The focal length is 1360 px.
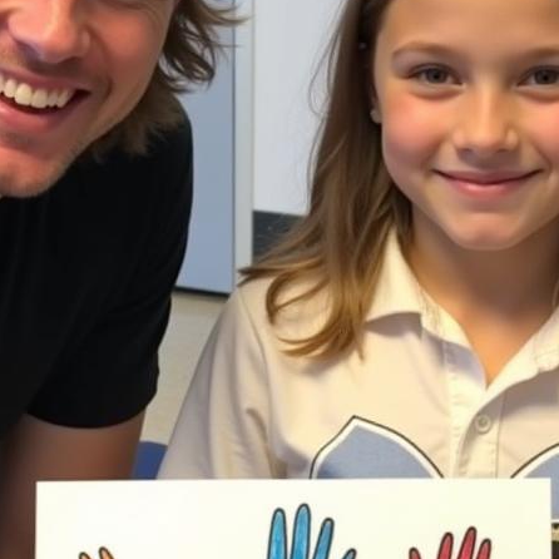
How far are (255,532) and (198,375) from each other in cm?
24

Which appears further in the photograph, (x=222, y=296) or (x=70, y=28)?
(x=222, y=296)

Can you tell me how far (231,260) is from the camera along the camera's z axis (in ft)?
12.5

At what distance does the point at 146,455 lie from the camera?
1633mm

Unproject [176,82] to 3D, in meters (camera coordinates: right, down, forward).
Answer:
(-0.10, -0.18, 1.26)

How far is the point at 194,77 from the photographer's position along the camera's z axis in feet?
4.18

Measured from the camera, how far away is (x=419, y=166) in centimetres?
97

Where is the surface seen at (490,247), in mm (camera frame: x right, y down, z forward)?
(148, -22, 961)

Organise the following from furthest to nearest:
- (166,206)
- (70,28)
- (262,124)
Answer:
1. (262,124)
2. (166,206)
3. (70,28)

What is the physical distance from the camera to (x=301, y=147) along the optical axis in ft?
11.5

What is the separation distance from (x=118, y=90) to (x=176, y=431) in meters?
0.27

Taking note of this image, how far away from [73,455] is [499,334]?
41 centimetres

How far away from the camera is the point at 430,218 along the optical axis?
40.6 inches

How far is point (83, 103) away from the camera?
1.02m

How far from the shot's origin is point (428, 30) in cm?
96

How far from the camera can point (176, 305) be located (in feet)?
12.5

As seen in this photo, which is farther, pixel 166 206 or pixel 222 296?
pixel 222 296

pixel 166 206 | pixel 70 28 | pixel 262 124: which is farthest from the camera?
pixel 262 124

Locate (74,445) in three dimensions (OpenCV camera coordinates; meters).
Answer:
(-0.18, 0.15, 1.20)

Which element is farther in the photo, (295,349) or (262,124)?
(262,124)

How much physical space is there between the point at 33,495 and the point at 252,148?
2.47m

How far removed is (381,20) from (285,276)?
8.1 inches

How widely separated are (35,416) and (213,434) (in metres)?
0.25
